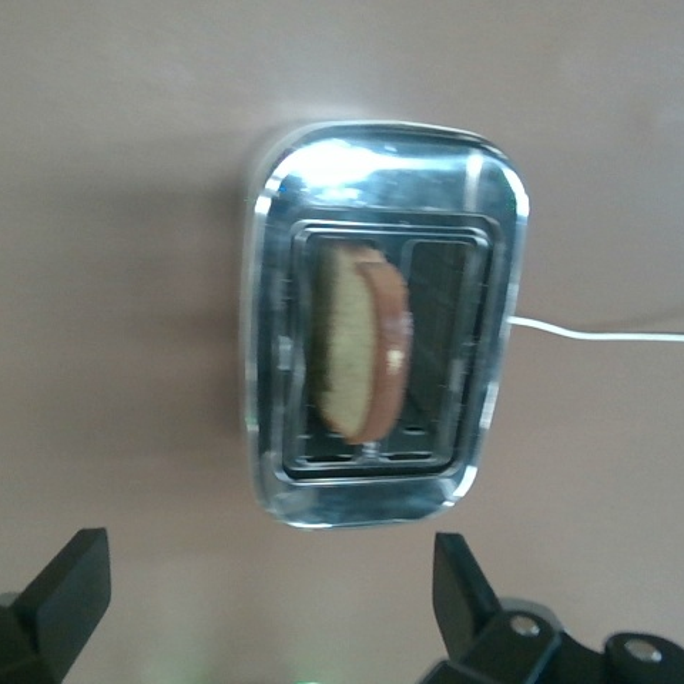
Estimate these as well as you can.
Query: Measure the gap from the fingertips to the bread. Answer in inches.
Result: ~5.4 inches
